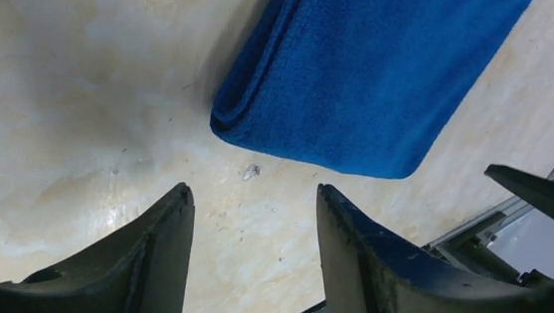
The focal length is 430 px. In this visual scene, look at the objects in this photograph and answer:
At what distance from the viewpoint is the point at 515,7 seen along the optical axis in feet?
0.778

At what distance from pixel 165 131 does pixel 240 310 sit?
163 millimetres

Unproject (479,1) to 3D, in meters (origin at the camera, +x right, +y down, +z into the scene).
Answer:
(0.097, -0.075, 0.207)

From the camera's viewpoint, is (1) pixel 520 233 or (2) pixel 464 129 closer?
(2) pixel 464 129

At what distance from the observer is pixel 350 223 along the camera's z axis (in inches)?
4.24

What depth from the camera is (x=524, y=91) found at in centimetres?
36.5

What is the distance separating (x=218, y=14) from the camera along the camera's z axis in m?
0.133

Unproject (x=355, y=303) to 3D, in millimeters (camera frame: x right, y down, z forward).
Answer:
(16, 31, 93)

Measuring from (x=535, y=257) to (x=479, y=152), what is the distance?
49.8 centimetres

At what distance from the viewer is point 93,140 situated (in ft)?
0.432

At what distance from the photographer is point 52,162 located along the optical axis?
0.416 feet

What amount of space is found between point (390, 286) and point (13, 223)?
11.7 cm

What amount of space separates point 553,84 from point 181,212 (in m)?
0.407

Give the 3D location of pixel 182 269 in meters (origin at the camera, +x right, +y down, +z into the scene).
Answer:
(-0.027, 0.032, 0.123)

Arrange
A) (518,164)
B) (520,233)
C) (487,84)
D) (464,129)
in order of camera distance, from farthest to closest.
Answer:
1. (520,233)
2. (518,164)
3. (464,129)
4. (487,84)

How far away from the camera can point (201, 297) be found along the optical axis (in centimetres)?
23.2

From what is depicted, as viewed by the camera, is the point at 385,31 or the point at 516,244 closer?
the point at 385,31

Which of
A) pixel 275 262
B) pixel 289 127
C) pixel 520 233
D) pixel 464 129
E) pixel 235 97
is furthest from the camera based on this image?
pixel 520 233

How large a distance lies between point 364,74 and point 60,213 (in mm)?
130

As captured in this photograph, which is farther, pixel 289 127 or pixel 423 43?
pixel 423 43

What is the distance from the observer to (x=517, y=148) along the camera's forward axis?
0.462 m

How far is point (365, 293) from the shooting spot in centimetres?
8.6

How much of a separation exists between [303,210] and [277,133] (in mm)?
85
